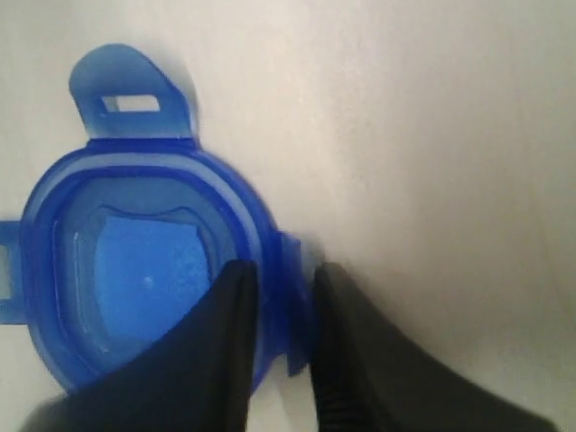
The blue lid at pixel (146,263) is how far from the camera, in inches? Roughly 5.0 inches
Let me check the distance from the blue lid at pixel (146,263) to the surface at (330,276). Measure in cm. Roughly 5.0 centimeters
